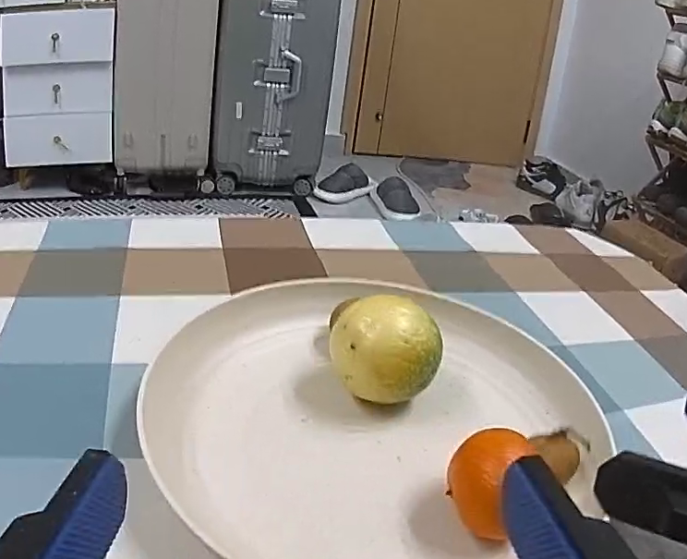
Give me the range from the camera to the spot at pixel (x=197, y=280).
1.1 feet.
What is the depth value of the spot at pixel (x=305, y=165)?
5.7 feet.
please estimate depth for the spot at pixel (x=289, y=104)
5.4 feet.
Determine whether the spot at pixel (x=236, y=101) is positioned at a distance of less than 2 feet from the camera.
No.
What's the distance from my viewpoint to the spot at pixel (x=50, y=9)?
4.3 feet.
